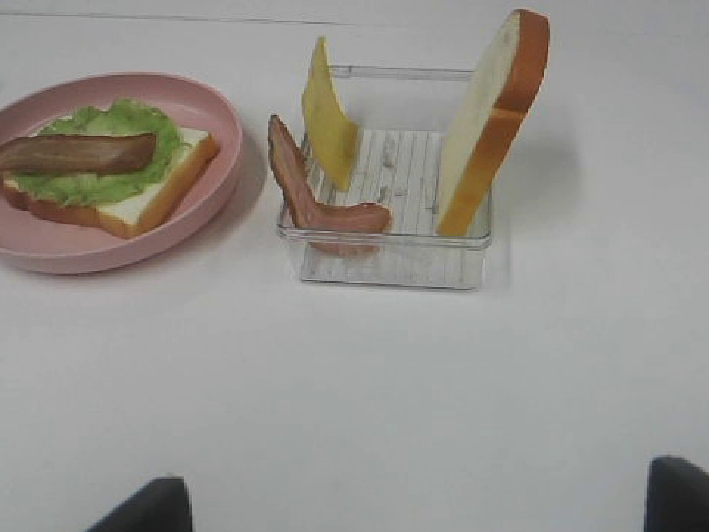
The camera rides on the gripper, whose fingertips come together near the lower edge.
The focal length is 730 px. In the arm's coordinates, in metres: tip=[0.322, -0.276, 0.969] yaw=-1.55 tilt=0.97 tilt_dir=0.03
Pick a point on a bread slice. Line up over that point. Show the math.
Bread slice: pixel (494, 118)
Spot straight below the gripper: below the picture
Gap right in the picture ≈ 0.054 m
Gap up in the picture ≈ 0.303 m
Picture right, in the arm's axes = (cos(yaw), sin(yaw)) = (cos(-1.55), sin(-1.55)) = (0.021, -1.000)
Picture up, in the arm's axes = (-sin(yaw), cos(yaw)) = (1.000, 0.021)
Move = gap right × picture right + gap up × picture up = 0.054 × (0.021, -1.000) + 0.303 × (1.000, 0.021) = (0.304, -0.048) m
Target = tip + move = (0.322, -0.276) + (0.304, -0.048) = (0.626, -0.324) m
Distance to move = √(0.304² + (-0.048)²) = 0.308 m
Lined up to begin with (within 0.02 m)? 0.308 ≥ 0.02, so no
